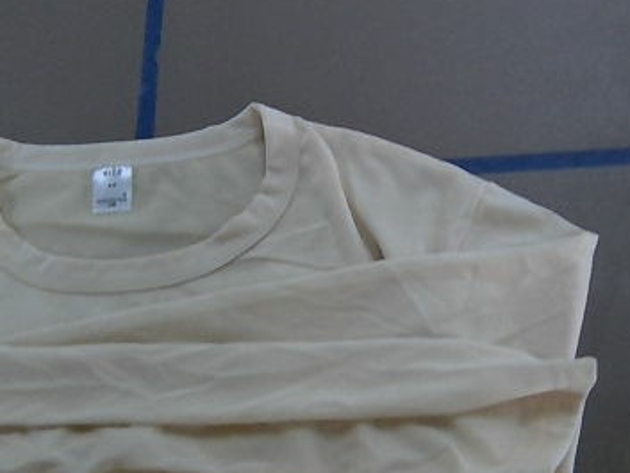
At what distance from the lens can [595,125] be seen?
16.72 inches

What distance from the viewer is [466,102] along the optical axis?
44.2 cm

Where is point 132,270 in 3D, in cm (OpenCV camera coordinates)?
(-9.2, 1.8, 42.8)

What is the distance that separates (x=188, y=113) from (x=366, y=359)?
0.179 m

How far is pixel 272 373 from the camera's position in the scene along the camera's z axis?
0.386 meters

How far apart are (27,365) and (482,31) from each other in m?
0.296

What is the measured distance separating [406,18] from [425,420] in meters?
0.231

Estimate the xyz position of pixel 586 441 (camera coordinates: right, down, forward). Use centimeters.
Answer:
(12.2, 9.3, 36.0)

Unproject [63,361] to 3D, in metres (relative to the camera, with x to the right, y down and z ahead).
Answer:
(-0.121, 0.061, 0.405)

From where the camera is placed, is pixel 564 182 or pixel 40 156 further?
pixel 40 156

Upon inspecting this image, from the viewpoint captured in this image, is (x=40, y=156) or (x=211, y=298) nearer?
(x=211, y=298)

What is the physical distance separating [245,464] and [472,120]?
0.694 ft

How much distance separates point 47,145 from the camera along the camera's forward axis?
18.41 inches

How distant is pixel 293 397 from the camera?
1.242 ft

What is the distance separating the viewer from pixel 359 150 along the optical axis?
0.433m

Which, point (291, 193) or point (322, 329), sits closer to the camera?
point (322, 329)

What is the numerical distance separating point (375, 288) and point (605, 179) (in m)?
0.130

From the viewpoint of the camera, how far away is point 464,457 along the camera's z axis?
350 millimetres

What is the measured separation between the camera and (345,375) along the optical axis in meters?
0.378

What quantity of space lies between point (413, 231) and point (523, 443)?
0.121m

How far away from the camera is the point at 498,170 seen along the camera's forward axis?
423mm

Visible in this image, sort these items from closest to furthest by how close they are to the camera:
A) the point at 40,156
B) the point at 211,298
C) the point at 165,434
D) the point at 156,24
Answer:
the point at 165,434 → the point at 211,298 → the point at 40,156 → the point at 156,24

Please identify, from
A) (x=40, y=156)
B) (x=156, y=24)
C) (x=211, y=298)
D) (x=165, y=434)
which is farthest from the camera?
(x=156, y=24)
